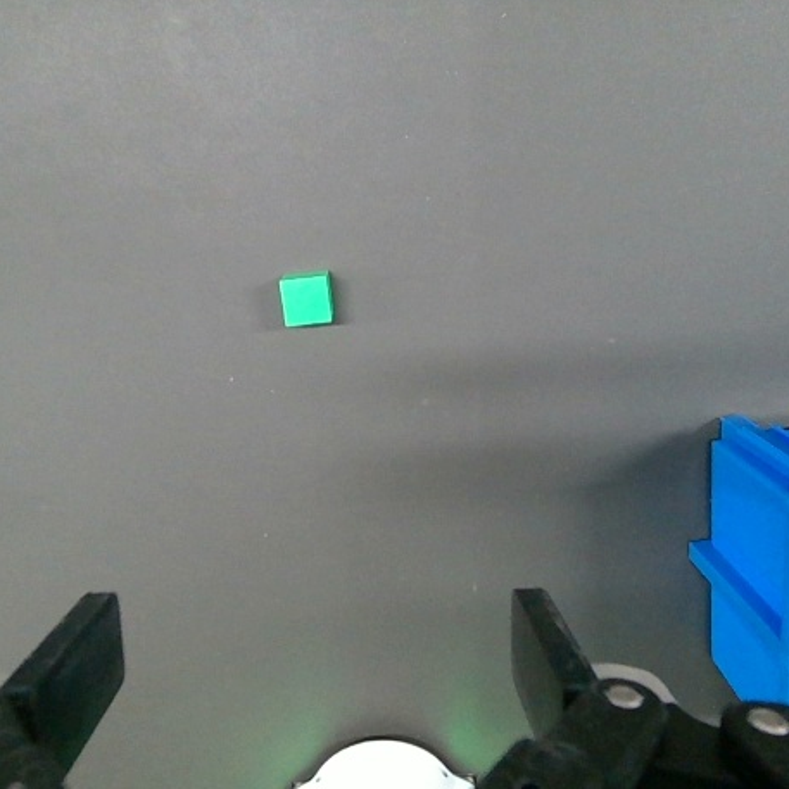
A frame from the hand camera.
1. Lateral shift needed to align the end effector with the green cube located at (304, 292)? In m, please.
0.034 metres to the left
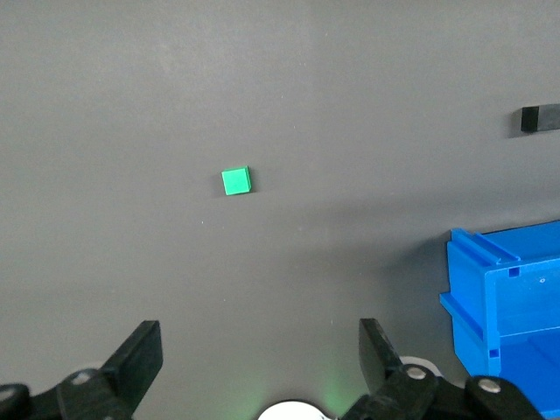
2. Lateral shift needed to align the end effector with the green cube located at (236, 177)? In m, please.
0.061 metres to the left
